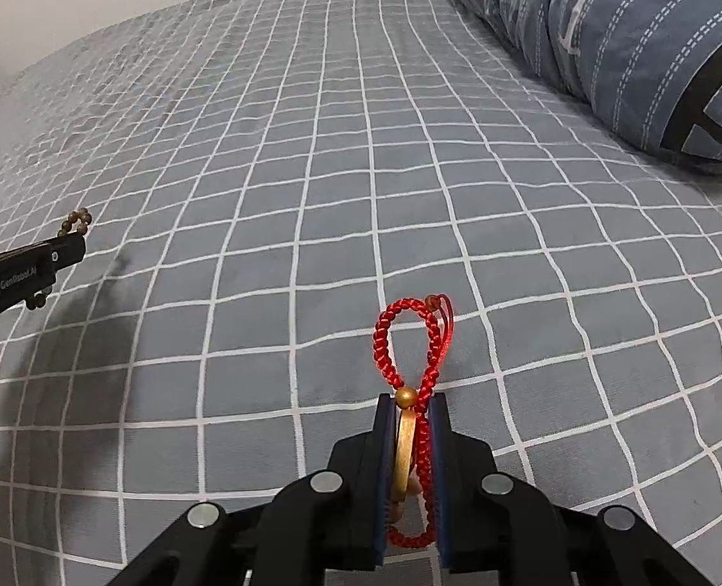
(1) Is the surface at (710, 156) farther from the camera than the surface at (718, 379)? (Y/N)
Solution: Y.
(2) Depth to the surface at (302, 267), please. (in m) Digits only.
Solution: 0.232
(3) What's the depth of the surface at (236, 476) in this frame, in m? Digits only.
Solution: 0.160
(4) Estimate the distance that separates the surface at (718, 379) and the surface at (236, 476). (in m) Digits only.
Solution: 0.258
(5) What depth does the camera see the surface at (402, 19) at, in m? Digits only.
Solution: 0.584
